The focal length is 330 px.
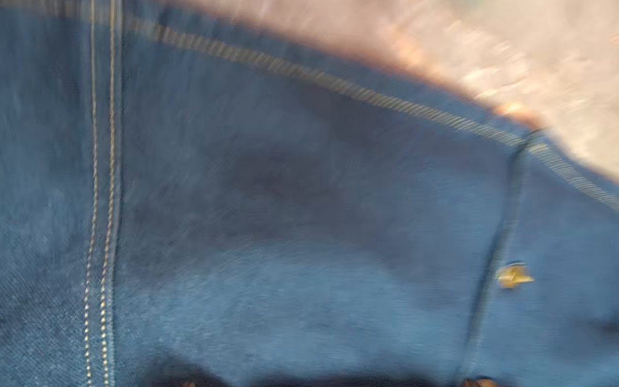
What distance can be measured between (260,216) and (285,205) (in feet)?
0.044

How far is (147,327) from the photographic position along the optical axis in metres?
0.150

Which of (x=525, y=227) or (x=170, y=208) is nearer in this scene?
(x=170, y=208)

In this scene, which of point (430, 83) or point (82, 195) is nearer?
point (82, 195)

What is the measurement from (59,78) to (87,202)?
4.7 centimetres

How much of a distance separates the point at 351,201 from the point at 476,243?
0.274ft

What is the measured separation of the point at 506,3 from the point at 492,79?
4.4cm

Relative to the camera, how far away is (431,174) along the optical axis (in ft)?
0.604

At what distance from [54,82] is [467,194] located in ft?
0.669

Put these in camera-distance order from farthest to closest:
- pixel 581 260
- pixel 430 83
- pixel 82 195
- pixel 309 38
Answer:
pixel 581 260 → pixel 430 83 → pixel 309 38 → pixel 82 195

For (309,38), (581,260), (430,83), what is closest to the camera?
(309,38)

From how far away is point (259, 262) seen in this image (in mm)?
162

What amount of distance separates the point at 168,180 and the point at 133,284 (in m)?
0.046

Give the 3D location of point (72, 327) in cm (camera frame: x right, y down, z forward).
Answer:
(-10.0, 5.4, 14.2)

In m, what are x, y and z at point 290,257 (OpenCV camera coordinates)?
(-0.009, 0.031, 0.166)

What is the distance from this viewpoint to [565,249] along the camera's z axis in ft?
0.705

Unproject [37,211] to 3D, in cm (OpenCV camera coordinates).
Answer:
(-10.9, 0.7, 13.7)

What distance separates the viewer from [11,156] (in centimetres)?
13.5

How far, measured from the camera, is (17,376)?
5.41 inches

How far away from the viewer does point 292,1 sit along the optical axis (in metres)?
0.164

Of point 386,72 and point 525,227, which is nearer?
point 386,72

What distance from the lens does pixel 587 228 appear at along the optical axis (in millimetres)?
226

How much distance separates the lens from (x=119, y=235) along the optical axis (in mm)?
145
